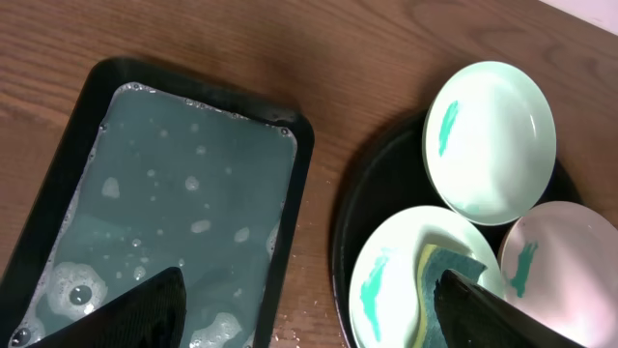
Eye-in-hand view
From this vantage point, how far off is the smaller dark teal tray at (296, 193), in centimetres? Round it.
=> About 30 cm.
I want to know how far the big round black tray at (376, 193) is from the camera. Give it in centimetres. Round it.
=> About 33 cm.
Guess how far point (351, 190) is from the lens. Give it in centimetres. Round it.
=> About 32 cm.
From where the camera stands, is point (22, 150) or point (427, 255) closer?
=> Point (22, 150).
